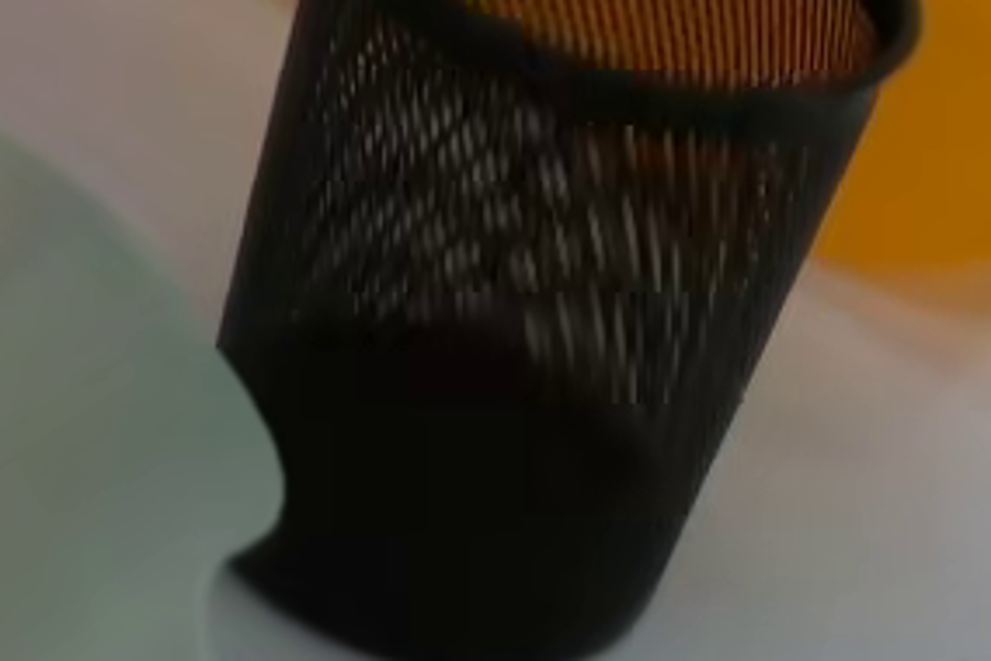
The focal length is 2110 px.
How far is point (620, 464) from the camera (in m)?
0.301
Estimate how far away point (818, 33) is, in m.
0.303
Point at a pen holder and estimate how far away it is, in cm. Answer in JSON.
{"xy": [585, 126], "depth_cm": 25.4}
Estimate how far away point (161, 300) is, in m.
0.272
